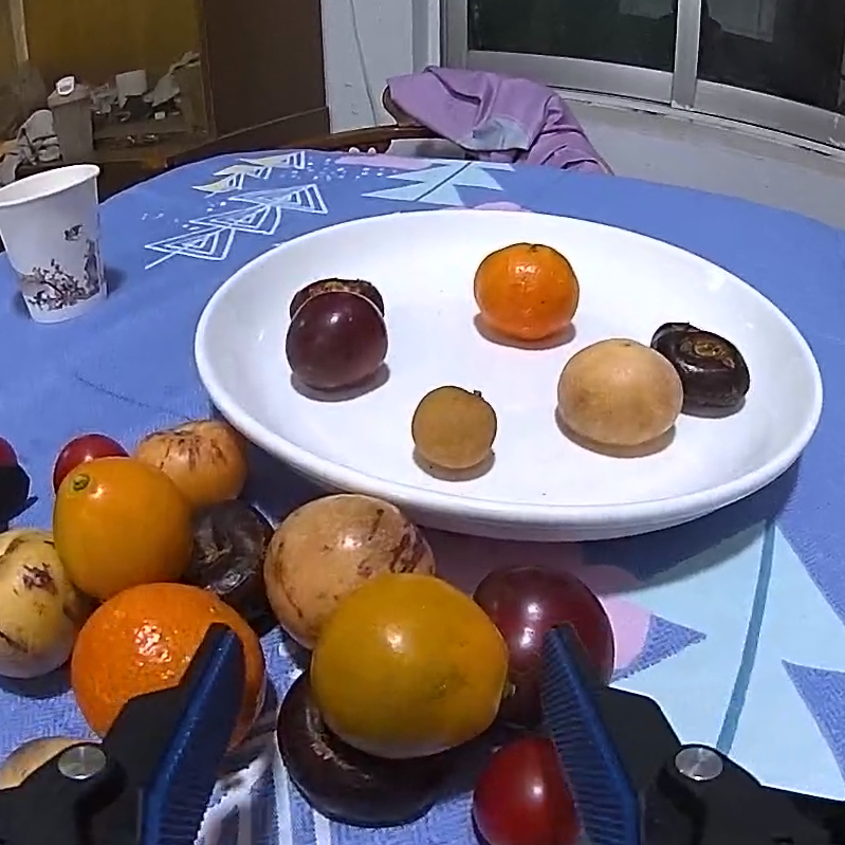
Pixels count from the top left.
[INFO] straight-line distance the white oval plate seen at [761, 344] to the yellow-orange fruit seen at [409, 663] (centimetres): 23.3
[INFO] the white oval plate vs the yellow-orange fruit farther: white oval plate
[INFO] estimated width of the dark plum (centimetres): 3.9
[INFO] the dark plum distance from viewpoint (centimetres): 23.8
